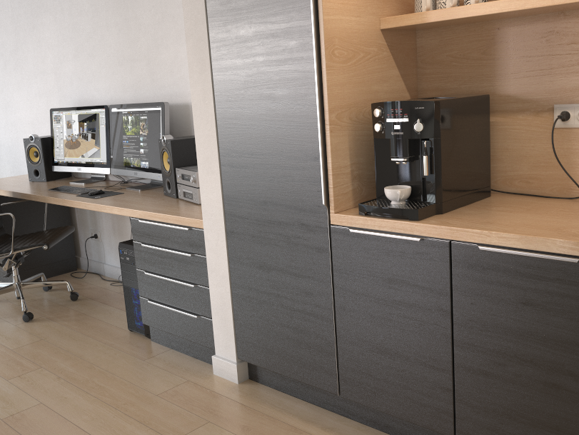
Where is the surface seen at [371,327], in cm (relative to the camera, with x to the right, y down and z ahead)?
(30, 40, 232)

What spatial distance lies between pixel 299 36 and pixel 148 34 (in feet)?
6.30

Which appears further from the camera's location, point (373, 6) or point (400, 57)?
point (400, 57)

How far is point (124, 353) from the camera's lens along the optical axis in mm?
3357

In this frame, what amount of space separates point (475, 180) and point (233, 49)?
1.08 meters

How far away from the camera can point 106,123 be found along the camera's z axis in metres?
4.23

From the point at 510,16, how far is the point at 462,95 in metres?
0.32

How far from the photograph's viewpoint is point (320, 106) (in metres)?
2.27

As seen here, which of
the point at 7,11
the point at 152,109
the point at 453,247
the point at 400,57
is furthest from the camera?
the point at 7,11

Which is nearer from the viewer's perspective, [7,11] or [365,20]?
[365,20]

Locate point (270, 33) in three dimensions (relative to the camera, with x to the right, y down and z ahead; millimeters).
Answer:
(-70, -693, 2375)

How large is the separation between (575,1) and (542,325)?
992 mm

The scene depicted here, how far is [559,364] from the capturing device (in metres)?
1.85

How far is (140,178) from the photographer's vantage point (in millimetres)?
4235

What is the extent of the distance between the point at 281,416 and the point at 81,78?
304 centimetres

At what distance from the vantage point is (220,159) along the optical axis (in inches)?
107

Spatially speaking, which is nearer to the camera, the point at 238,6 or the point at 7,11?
the point at 238,6

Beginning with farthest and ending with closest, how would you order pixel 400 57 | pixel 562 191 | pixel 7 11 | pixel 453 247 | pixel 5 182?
pixel 7 11, pixel 5 182, pixel 400 57, pixel 562 191, pixel 453 247

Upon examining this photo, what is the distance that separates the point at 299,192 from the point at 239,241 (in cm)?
45

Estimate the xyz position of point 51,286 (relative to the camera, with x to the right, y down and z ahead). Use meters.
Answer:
(-1.71, 0.49, 4.56)

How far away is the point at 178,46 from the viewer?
3.72m

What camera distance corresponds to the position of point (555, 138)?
2308 millimetres

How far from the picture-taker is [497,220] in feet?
6.73
